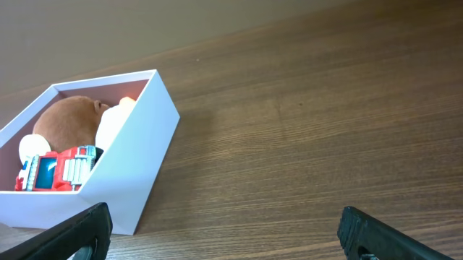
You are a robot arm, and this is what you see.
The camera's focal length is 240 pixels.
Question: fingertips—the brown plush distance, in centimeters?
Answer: 30.4

